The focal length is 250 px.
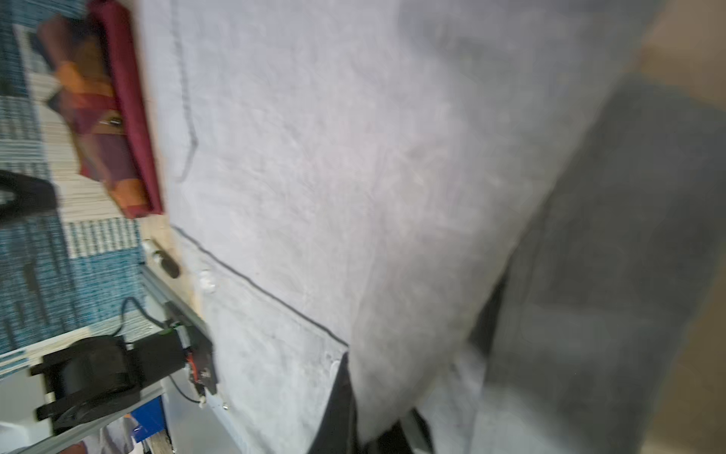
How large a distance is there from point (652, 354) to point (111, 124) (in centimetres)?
52.6

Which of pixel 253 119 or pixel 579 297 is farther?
pixel 253 119

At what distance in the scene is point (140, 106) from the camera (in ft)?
1.154

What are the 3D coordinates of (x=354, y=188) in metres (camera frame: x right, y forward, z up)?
(-0.002, 0.105, 0.014)

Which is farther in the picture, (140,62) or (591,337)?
(140,62)

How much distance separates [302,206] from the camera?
0.130 m

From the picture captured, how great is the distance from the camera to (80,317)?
21.19 inches

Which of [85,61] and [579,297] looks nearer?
[579,297]

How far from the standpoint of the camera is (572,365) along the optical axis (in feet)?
0.297

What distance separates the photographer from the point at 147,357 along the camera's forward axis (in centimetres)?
35.1

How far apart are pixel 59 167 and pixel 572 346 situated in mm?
780

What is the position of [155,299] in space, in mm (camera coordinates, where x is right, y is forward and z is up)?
(-436, 544, -149)

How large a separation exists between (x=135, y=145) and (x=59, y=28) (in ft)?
0.463

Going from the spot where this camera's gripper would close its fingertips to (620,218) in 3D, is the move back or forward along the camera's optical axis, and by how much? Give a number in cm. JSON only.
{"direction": "back", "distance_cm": 2.0}

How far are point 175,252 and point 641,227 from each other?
48.1 cm

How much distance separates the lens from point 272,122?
13.4cm

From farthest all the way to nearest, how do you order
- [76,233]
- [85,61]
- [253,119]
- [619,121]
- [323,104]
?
[76,233]
[85,61]
[253,119]
[323,104]
[619,121]

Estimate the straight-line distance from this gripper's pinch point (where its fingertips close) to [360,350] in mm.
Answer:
34

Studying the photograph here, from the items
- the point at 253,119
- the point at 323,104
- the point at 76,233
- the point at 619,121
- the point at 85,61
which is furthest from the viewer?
the point at 76,233

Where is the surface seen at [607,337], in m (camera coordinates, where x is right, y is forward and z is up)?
(0.081, 0.083, -0.035)

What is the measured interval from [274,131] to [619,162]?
0.137 meters

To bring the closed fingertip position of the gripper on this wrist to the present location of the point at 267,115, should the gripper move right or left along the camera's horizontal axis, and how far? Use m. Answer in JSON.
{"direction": "left", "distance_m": 0.048}

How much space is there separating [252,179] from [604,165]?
16.2 centimetres

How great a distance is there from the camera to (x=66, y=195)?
1.645ft

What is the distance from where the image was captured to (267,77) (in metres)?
0.130

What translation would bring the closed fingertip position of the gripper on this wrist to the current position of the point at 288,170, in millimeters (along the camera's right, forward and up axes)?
(-36, 39, 77)

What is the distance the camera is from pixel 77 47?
0.320 metres
